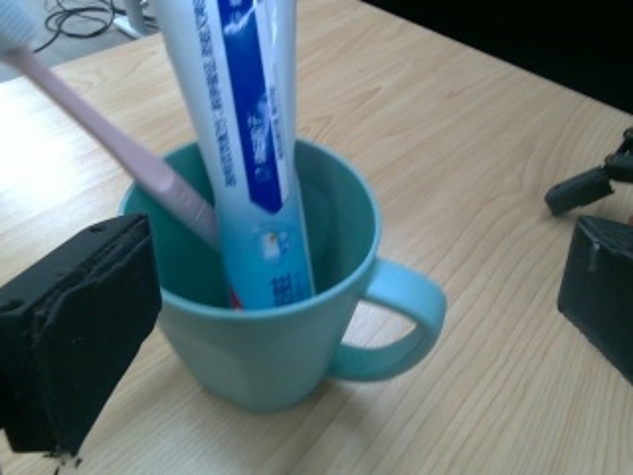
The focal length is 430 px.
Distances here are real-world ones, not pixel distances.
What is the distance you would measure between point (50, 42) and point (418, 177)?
1681mm

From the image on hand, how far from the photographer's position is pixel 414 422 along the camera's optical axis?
0.661ft

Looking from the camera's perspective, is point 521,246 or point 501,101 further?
point 501,101

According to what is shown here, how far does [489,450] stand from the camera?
195 millimetres

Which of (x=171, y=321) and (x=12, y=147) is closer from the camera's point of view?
(x=171, y=321)

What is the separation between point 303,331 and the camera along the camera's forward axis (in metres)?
0.137

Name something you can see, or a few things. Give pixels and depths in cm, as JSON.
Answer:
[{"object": "tube", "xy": [252, 139], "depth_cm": 13.8}, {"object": "mug", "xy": [271, 347], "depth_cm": 13.9}]

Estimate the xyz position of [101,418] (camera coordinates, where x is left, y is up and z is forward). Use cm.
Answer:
(9.6, -8.1, 19.5)

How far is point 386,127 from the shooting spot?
1.178 feet

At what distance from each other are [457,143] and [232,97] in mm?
263

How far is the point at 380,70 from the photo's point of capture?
1.387 ft

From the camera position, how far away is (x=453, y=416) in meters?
0.204

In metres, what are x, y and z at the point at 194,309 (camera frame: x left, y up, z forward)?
(0.034, -0.020, 0.123)

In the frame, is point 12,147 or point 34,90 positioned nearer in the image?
point 12,147

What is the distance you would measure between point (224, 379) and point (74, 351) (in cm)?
11.2

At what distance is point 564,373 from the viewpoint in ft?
0.731

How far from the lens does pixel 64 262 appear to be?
0.070 m

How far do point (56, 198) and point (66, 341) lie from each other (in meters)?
0.256
